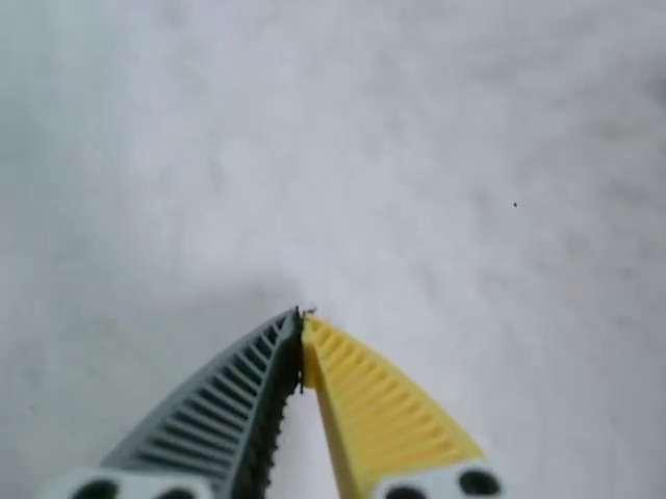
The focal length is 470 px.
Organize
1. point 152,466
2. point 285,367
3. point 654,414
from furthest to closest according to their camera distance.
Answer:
point 654,414
point 285,367
point 152,466

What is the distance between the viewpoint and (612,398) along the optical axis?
133 mm

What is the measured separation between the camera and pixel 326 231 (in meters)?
0.14

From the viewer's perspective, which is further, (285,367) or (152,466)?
(285,367)

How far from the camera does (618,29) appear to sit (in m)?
0.14

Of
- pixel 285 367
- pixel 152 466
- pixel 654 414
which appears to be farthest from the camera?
pixel 654 414

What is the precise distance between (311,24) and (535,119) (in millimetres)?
75

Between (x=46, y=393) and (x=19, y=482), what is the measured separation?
0.087ft

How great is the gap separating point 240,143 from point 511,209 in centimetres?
8.4

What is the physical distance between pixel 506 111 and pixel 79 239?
0.443 feet

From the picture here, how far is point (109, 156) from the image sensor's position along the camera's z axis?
145 mm

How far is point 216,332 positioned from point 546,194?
0.347ft

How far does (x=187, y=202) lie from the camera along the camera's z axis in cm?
14.3

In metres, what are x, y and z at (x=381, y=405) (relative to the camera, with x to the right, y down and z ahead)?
(0.009, 0.031, 0.095)

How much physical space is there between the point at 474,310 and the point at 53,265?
0.413 feet

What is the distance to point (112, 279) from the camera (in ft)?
0.46

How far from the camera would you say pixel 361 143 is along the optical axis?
0.14m

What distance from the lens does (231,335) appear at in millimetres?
138

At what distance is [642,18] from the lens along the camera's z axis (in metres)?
0.14

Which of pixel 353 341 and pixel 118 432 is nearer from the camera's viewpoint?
pixel 353 341

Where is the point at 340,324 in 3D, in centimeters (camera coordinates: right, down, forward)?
(0.2, 2.2, 13.8)

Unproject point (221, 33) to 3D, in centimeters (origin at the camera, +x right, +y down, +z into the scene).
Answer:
(-3.6, -6.8, 14.9)

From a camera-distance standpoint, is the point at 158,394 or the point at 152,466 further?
the point at 158,394
